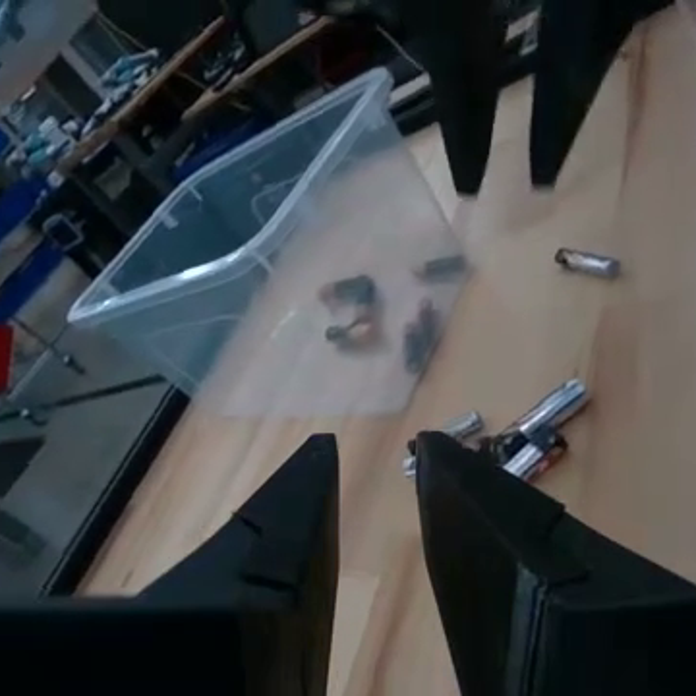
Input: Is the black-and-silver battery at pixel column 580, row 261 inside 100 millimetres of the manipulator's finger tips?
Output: no
